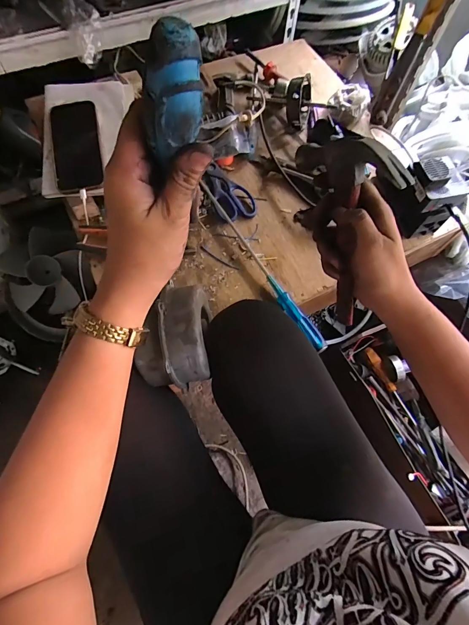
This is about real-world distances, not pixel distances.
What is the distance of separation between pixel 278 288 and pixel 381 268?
245 millimetres

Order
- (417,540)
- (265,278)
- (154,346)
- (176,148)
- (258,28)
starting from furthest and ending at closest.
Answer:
(258,28)
(265,278)
(154,346)
(417,540)
(176,148)

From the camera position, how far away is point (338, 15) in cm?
82.4

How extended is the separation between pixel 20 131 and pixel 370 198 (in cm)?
92.2

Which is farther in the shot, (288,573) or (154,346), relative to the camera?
(154,346)

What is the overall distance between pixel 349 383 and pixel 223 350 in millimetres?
381

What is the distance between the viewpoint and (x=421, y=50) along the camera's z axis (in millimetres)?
582

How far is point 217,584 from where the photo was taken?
378 millimetres

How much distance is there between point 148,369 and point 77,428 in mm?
153

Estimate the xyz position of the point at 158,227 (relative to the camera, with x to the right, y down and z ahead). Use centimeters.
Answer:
(-4.9, -5.6, 21.1)

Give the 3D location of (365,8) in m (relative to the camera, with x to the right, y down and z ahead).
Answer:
(0.326, -0.755, 0.807)

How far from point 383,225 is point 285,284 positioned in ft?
0.854

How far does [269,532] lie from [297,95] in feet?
2.317

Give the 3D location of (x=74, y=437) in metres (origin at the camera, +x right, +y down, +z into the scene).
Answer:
(-0.110, 0.086, 0.223)

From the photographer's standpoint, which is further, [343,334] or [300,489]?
[343,334]

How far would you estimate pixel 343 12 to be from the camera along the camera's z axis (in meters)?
0.816

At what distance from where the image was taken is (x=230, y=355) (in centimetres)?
43.9

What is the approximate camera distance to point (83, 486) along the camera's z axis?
229 mm

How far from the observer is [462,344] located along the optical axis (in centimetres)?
29.6

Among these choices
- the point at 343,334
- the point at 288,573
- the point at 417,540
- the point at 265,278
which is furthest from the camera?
the point at 343,334

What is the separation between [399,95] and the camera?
663 mm

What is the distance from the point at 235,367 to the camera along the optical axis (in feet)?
1.438

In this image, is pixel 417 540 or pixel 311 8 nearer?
pixel 417 540
